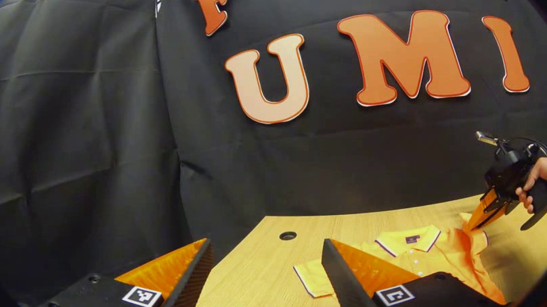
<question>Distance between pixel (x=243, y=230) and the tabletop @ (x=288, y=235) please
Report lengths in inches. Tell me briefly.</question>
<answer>The distance separating pixel (x=243, y=230) and the tabletop @ (x=288, y=235) is roughly 10.8 in.</answer>
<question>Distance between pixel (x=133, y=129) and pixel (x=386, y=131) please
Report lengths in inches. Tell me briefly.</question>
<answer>The distance separating pixel (x=133, y=129) and pixel (x=386, y=131) is roughly 36.3 in.</answer>
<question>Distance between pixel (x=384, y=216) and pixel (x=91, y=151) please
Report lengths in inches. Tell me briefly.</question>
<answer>The distance separating pixel (x=384, y=216) and pixel (x=91, y=151) is roughly 42.9 in.</answer>
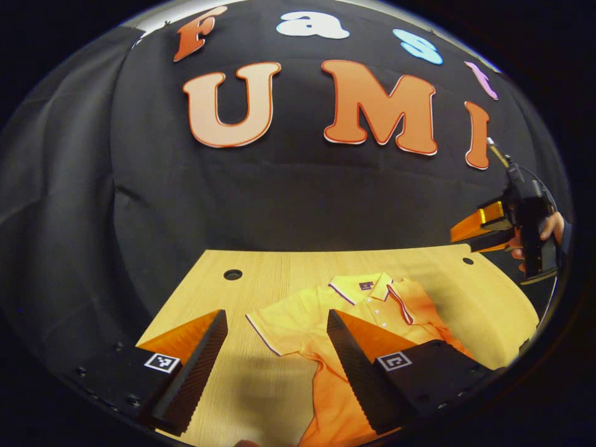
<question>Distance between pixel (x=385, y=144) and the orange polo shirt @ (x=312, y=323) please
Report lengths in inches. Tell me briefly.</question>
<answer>The distance separating pixel (x=385, y=144) and the orange polo shirt @ (x=312, y=323) is roughly 22.8 in.</answer>
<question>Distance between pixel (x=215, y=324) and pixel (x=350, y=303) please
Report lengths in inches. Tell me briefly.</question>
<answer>The distance separating pixel (x=215, y=324) and pixel (x=350, y=303) is roughly 15.5 in.</answer>
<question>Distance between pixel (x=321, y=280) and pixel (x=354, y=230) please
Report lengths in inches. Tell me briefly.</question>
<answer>The distance separating pixel (x=321, y=280) and pixel (x=354, y=230) is roughly 9.1 in.</answer>
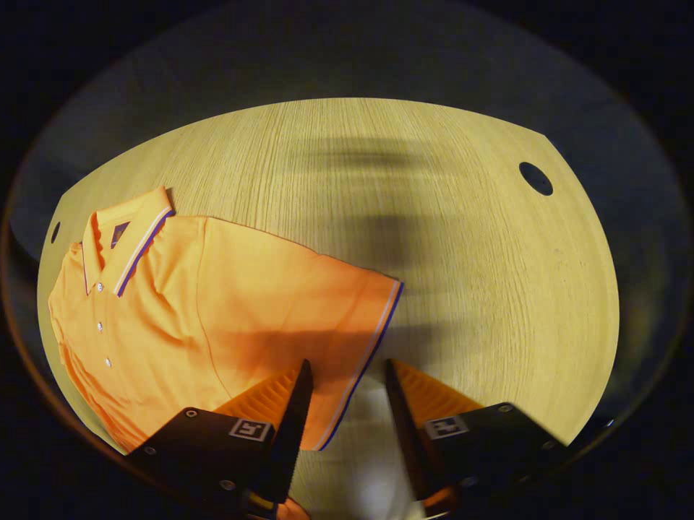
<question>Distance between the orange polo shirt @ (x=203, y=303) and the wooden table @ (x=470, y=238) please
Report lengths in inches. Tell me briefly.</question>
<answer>The distance separating the orange polo shirt @ (x=203, y=303) and the wooden table @ (x=470, y=238) is roughly 8.5 in.</answer>
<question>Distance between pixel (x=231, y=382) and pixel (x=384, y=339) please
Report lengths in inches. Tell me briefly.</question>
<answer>The distance separating pixel (x=231, y=382) and pixel (x=384, y=339) is roughly 4.5 in.</answer>
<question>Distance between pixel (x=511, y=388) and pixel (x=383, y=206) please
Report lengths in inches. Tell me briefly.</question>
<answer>The distance separating pixel (x=511, y=388) and pixel (x=383, y=206) is roughly 8.2 in.</answer>
